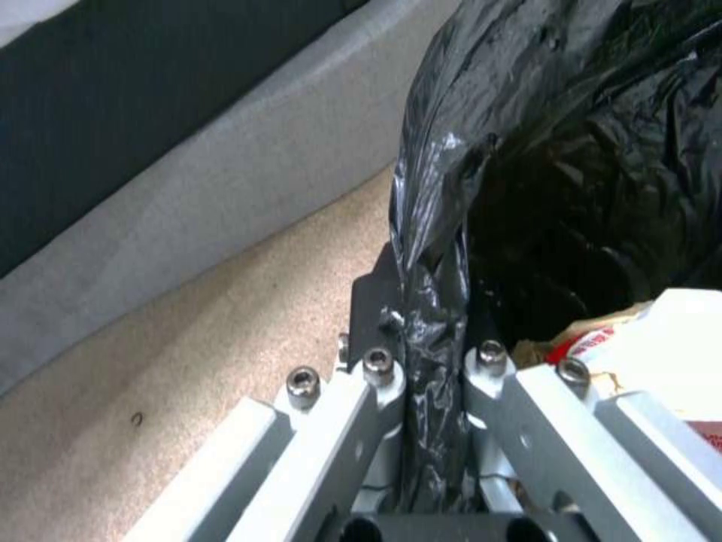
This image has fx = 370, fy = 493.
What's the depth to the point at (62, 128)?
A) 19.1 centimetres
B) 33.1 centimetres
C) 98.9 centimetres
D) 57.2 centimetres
B)

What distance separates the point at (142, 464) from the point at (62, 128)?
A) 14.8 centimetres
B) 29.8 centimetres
B)

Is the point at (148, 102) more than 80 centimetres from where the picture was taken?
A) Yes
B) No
B)

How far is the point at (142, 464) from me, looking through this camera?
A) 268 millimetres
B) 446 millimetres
B)

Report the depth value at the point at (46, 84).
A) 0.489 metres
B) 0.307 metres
B)

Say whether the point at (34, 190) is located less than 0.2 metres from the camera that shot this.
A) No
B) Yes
A)

